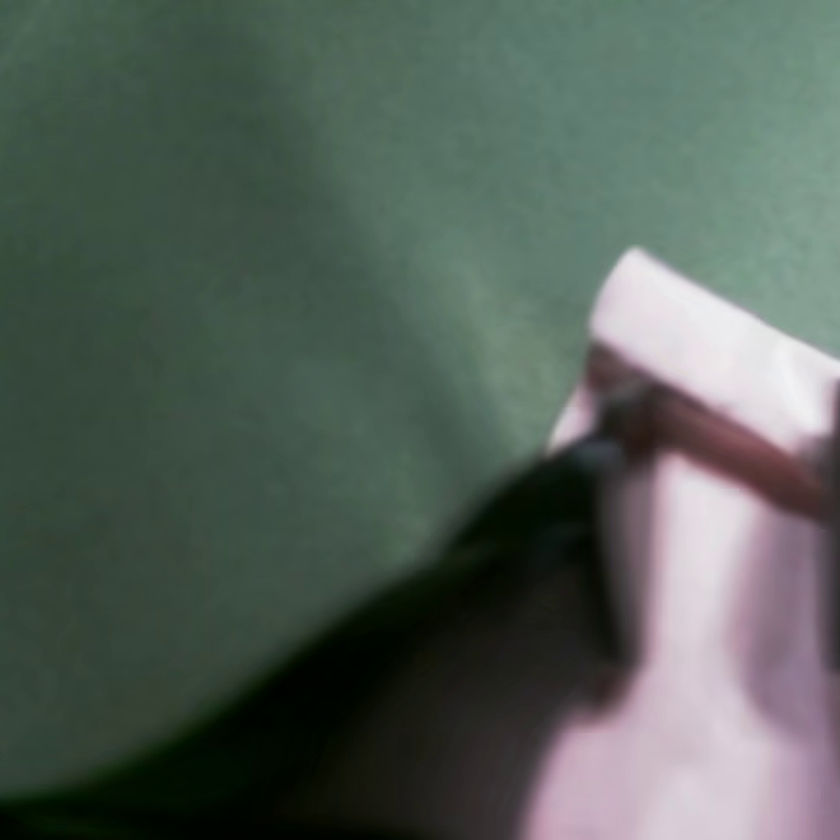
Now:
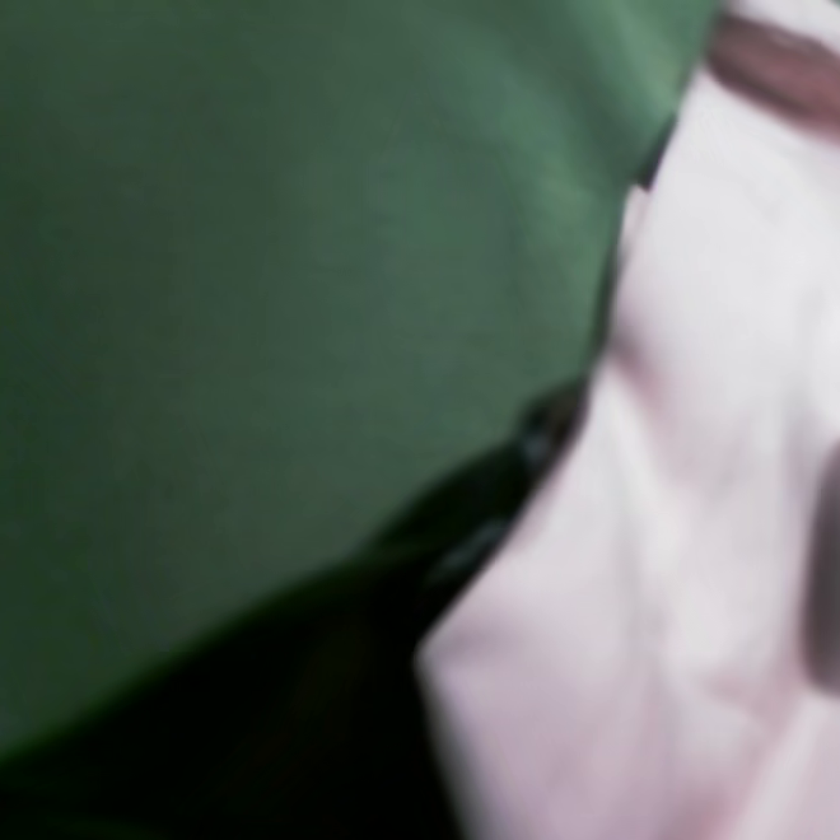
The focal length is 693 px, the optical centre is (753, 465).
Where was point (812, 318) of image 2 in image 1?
[699, 737]
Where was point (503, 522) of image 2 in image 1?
on the gripper
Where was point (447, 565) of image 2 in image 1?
on the gripper
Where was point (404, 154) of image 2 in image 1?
[250, 563]
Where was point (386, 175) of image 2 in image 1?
[231, 593]
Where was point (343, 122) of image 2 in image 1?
[184, 530]
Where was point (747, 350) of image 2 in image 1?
[623, 796]
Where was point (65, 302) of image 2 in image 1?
out of view
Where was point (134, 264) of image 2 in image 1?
out of view
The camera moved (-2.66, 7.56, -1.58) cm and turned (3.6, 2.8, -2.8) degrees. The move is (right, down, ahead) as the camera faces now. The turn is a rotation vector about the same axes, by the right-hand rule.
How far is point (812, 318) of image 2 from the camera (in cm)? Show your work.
Match in image 1: (699, 737)
Lens distortion: small
Without the rotation = (699, 737) rotated by (-3.6, -2.8, 2.8) degrees = (648, 786)
Parallax in y = 786 - 318 = 468 px
Pixels from centre = 786 - 465 = 321 px
Depth = (focal length · move down - pixels from centre · move ahead) / parallax = (693 · 7.56 - 321 · (-1.58)) / 468 = (5239.08 - (-507.18)) / 468 = 5746.26 / 468 = 12.3 cm
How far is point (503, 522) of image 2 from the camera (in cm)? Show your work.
Match in image 1: it moves with the camera, so can't triangulate
Estimated depth ≈ 8.1 cm
